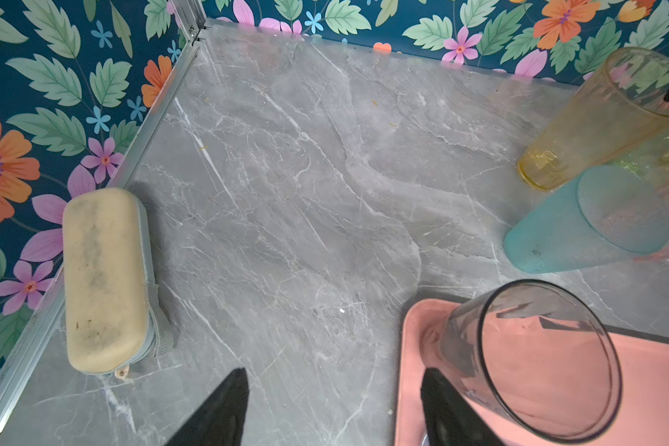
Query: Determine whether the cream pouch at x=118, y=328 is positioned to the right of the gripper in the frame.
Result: no
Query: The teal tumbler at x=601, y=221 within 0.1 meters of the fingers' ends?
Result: no
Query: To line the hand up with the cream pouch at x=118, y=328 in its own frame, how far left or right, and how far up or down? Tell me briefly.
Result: Go 0.199 meters left and 0.091 meters down.
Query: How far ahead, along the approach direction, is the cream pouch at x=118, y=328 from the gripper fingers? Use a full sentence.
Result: Along the gripper's pointing direction, the cream pouch at x=118, y=328 lies ahead of the fingertips by 0.119 meters.
